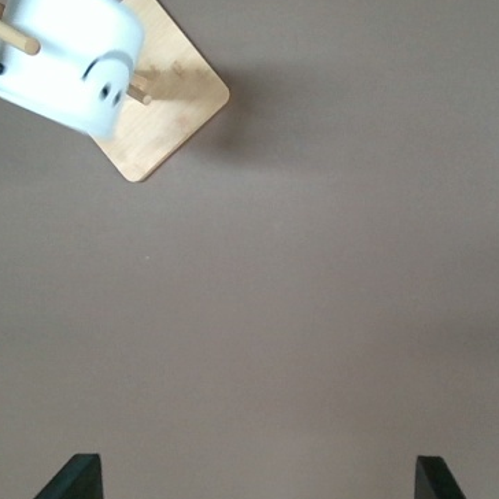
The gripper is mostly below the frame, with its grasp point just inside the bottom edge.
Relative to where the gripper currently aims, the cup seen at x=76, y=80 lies 128 millimeters to the left and 176 millimeters up.
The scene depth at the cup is 336 millimeters.
